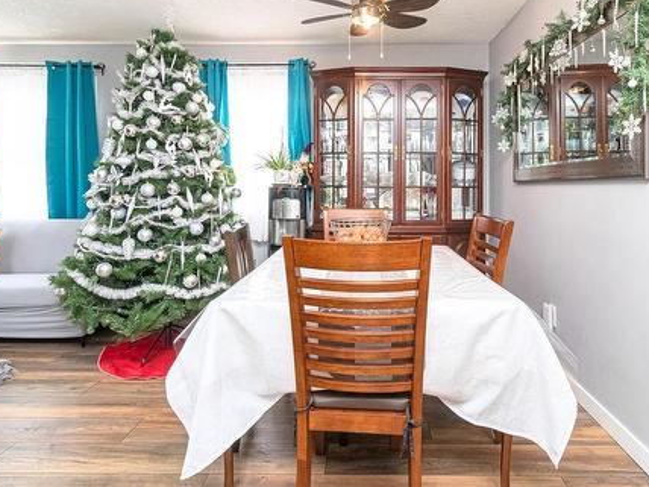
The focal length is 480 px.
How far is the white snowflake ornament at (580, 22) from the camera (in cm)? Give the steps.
Opposite edges: (581, 9), (581, 32)
Actual size ≈ 10.7 cm
Apparent size = 32 - 9 = 23 px
Depth = focal length · actual size / apparent size = 480 · 10.7 / 23 = 223.3 cm
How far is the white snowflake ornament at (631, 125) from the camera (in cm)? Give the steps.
Opposite edges: (631, 113), (631, 140)
Actual size ≈ 10.7 cm
Apparent size = 140 - 113 = 27 px
Depth = focal length · actual size / apparent size = 480 · 10.7 / 27 = 190.2 cm
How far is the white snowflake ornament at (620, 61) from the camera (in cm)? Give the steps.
Opposite edges: (607, 63), (631, 63)
Actual size ≈ 9.9 cm
Apparent size = 631 - 607 = 24 px
Depth = focal length · actual size / apparent size = 480 · 9.9 / 24 = 198.0 cm
